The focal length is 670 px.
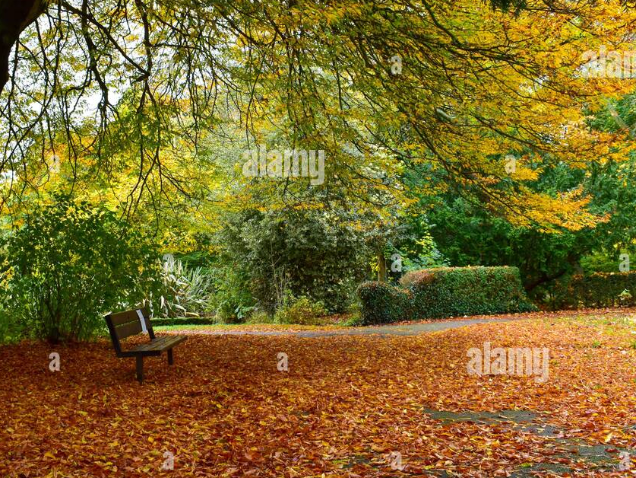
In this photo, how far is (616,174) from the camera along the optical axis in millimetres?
22316

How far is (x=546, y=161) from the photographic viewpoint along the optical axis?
729 inches

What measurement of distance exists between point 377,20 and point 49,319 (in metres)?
6.07

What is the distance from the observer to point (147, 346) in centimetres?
707

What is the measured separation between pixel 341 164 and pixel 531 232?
1477 cm

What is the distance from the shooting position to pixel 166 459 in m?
4.25

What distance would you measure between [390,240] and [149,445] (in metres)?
15.9

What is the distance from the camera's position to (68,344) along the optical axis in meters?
9.33

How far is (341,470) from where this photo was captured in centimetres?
424

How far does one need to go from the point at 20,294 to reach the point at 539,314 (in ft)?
46.3

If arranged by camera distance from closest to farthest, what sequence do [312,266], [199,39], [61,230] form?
[199,39] < [61,230] < [312,266]

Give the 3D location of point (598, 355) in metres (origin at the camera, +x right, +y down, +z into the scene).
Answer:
(3.82, 1.58, 9.43)

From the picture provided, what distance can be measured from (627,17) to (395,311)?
10510mm

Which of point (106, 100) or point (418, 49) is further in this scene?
point (106, 100)

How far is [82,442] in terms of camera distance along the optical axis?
4601 mm

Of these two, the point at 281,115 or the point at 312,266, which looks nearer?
the point at 281,115

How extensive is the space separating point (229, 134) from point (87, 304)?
355 inches

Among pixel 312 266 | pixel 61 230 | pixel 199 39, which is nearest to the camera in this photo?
pixel 199 39

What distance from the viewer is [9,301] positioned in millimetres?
8866

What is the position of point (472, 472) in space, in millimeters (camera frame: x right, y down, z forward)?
(948, 1434, 4268)

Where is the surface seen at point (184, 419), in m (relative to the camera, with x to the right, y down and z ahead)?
(-1.07, 1.43, 5.35)

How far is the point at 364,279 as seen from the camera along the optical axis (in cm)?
1893

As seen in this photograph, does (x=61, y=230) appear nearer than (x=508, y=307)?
Yes
